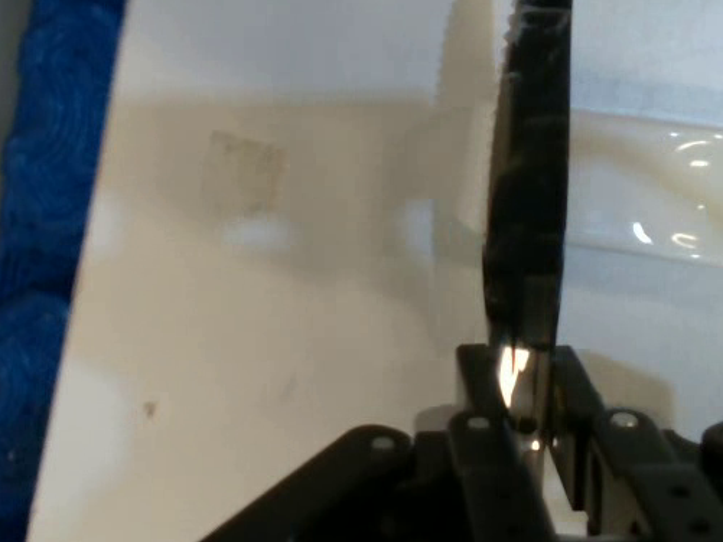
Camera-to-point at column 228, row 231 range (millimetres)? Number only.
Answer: 226
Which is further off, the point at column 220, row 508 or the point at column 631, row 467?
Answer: point at column 220, row 508
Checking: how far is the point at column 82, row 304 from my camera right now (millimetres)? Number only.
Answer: 234
